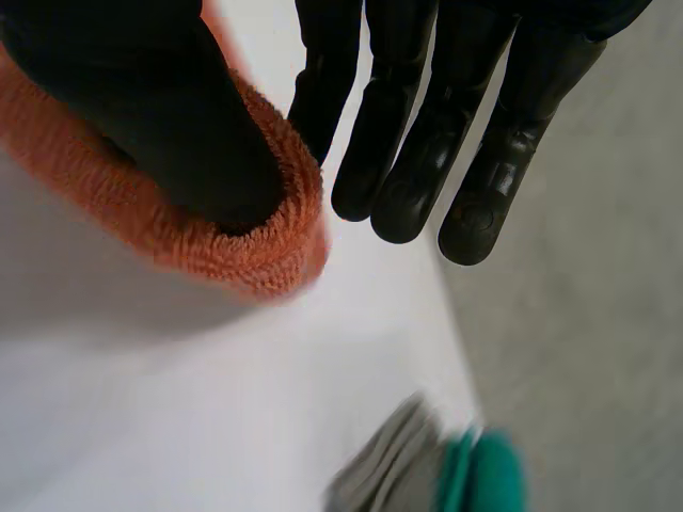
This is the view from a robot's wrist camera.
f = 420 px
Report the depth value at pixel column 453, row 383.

roughly 46.9 cm

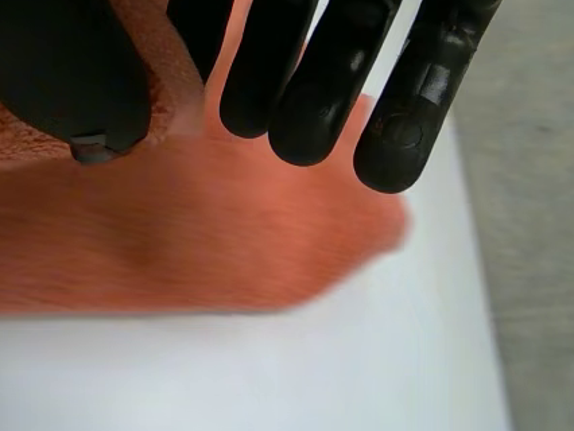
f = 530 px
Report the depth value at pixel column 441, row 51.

roughly 11.6 cm

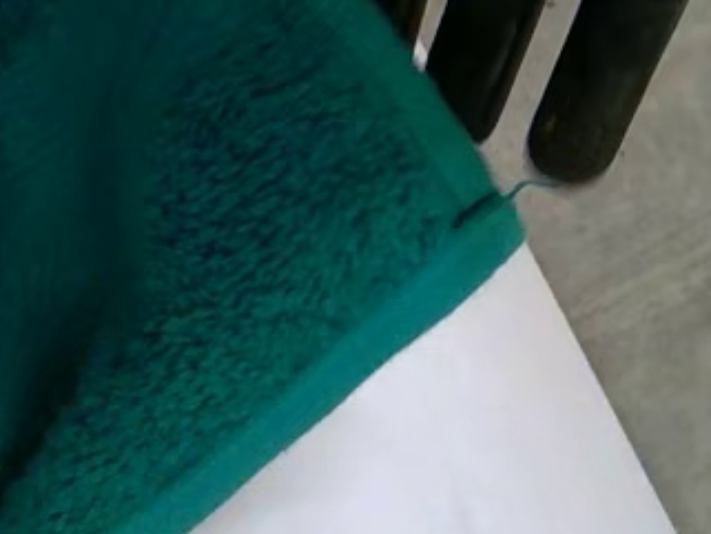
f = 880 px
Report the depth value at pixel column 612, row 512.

roughly 49.0 cm

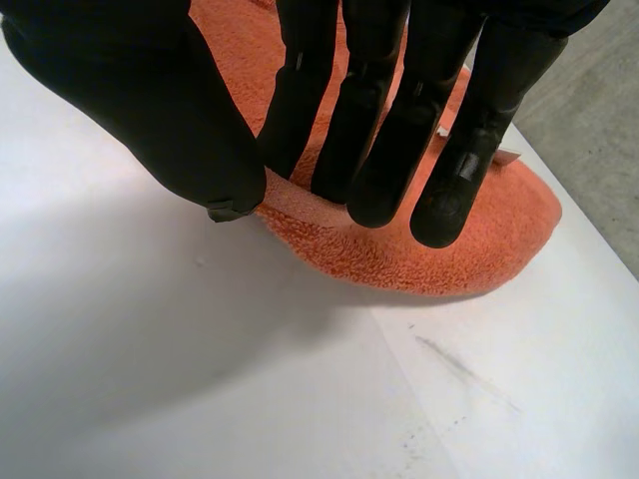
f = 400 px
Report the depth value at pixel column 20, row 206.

roughly 13.1 cm

